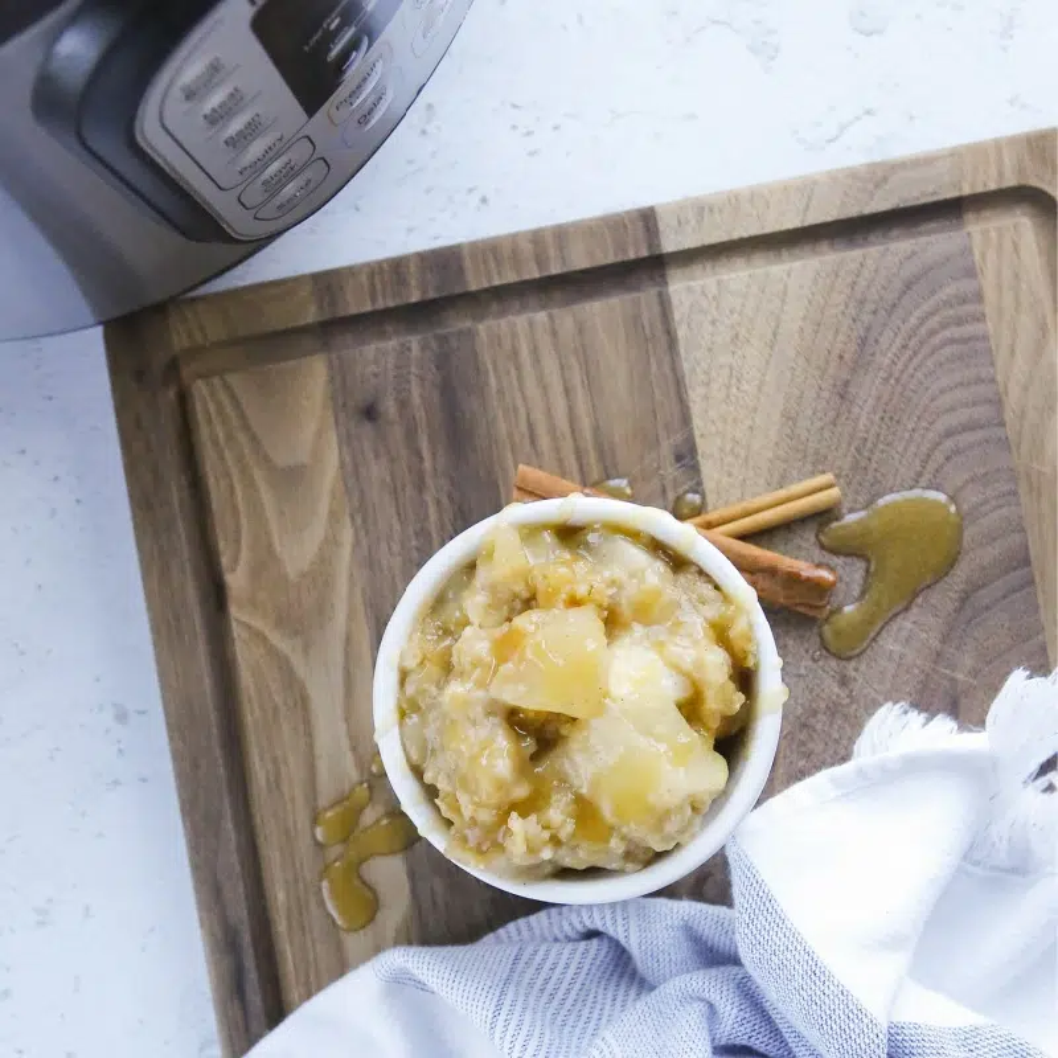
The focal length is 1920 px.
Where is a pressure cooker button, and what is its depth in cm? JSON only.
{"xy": [357, 87], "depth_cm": 41.0}
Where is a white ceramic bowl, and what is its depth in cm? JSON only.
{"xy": [743, 762], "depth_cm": 42.1}
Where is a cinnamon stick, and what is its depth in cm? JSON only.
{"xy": [739, 553], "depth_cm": 47.6}
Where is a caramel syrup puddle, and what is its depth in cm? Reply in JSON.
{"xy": [892, 560], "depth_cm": 48.4}
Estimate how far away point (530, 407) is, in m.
0.49
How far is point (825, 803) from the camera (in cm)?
45.7
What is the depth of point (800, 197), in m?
0.48
